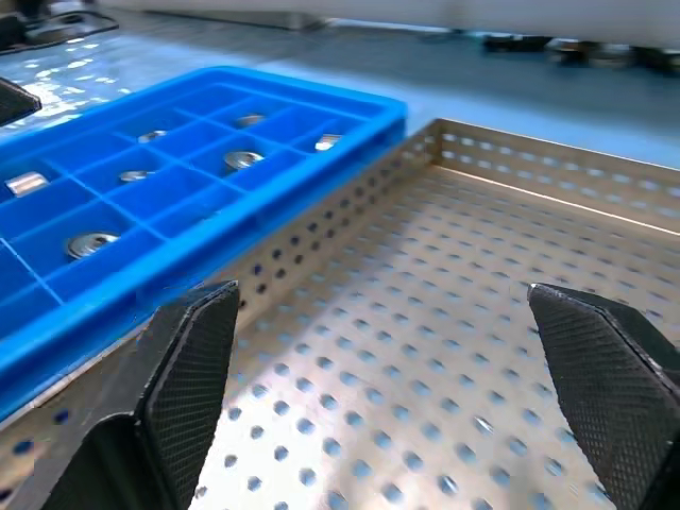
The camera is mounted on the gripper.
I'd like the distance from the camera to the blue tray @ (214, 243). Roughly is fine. about 192 mm
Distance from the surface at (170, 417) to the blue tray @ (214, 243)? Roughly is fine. about 135 mm
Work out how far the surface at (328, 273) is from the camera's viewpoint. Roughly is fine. about 242 mm
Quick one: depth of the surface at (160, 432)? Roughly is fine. about 61 mm
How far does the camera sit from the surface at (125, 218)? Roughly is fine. about 241 mm
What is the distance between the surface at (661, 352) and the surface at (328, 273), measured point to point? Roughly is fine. about 185 mm
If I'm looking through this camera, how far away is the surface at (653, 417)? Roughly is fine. about 61 mm
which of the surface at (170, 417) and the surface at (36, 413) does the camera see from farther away the surface at (36, 413)
